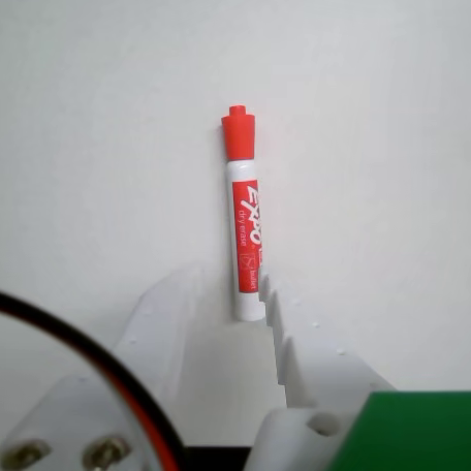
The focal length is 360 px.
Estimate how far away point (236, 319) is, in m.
0.22
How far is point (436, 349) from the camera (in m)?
0.21
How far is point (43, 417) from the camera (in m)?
0.07
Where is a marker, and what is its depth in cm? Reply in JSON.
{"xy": [239, 124], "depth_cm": 18.0}
